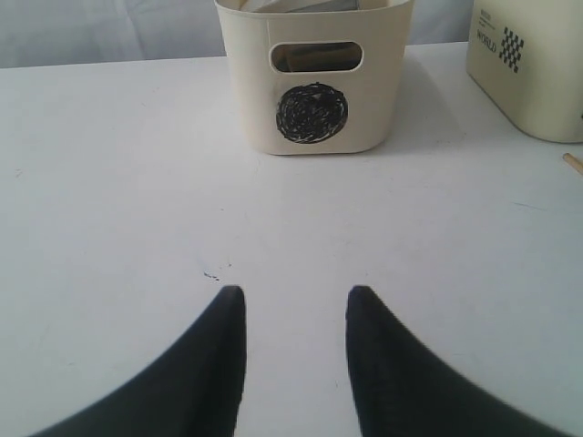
Prompt: Give me the side offset to the circle bin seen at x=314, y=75, measured from the fingertips.
Response: right by 1.9 centimetres

Prompt: The circle bin - up or down from the gripper axis in the wrist image?
Response: up

Prompt: How far must the end effector move forward until its tips are level with the circle bin?
Response: roughly 30.4 centimetres

